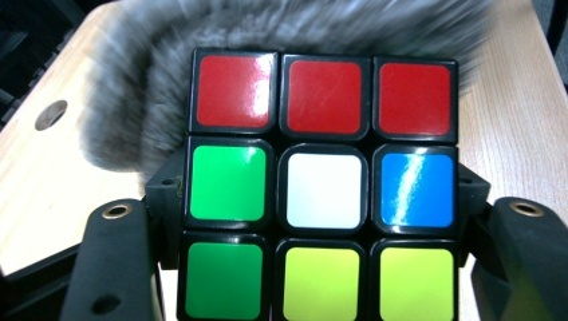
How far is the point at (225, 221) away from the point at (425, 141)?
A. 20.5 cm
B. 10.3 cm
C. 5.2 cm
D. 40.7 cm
C
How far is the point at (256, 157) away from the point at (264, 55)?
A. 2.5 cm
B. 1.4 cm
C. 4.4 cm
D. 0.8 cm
A
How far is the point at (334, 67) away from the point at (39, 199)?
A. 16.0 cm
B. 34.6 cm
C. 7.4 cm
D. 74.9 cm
B
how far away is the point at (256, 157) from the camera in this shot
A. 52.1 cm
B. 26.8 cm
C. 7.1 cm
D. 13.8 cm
C
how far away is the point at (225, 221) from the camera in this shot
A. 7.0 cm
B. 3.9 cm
A
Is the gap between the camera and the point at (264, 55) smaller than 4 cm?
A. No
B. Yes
A
